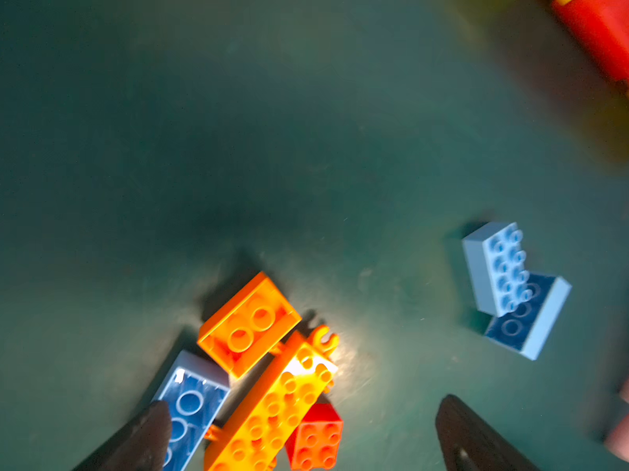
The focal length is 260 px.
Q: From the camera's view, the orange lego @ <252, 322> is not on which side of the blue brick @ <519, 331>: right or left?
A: right
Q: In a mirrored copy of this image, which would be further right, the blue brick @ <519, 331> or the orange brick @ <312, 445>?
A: the orange brick
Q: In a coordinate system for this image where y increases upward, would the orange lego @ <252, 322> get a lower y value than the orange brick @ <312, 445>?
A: no
